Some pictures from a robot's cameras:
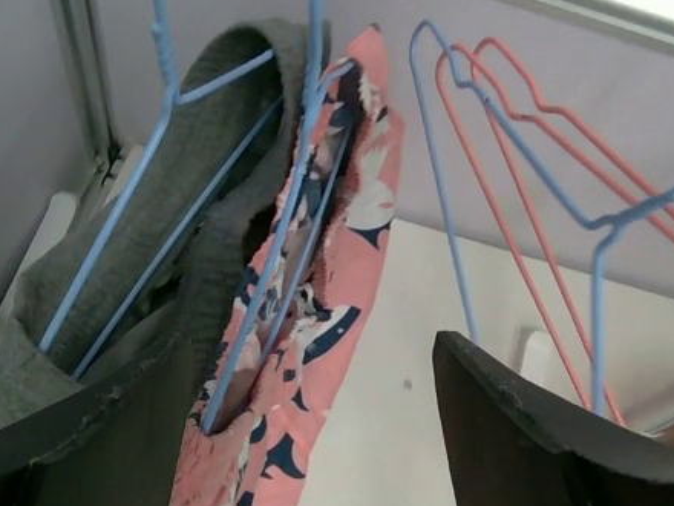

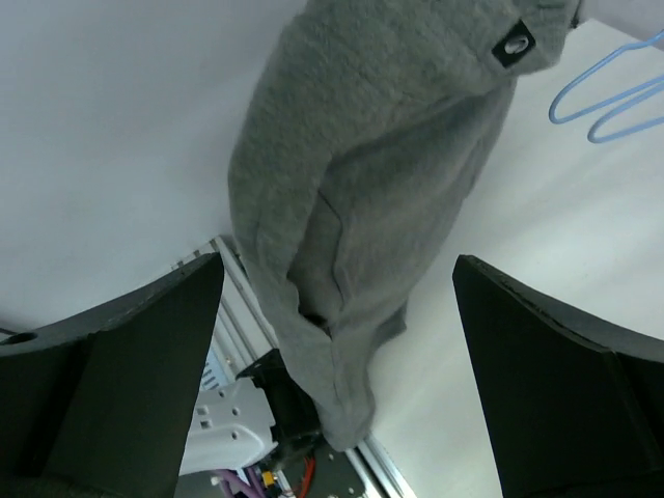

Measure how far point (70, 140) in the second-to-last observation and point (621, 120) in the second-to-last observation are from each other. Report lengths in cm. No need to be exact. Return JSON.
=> {"result_cm": 58}
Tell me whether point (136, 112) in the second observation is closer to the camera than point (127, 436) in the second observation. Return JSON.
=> {"result": false}
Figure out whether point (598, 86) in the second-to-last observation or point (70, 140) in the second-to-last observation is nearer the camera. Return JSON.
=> {"result": "point (598, 86) in the second-to-last observation"}
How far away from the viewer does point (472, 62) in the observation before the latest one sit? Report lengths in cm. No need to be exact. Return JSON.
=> {"result_cm": 55}
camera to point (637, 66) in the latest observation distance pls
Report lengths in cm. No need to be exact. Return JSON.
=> {"result_cm": 68}
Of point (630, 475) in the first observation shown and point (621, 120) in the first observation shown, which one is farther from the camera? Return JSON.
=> {"result": "point (621, 120) in the first observation shown"}
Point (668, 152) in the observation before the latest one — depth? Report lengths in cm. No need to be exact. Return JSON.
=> {"result_cm": 59}
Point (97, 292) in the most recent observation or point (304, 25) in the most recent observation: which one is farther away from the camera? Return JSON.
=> {"result": "point (97, 292) in the most recent observation"}
